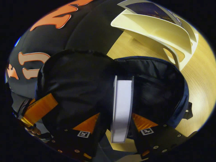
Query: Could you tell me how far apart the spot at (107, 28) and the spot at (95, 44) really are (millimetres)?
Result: 180 mm.
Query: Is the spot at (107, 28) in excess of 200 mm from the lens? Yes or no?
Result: Yes.
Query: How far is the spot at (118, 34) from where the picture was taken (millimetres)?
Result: 447 mm.
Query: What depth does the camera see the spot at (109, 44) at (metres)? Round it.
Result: 0.46 m.
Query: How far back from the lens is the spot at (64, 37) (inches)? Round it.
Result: 11 in.
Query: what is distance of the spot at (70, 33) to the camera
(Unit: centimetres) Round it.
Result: 28 cm.
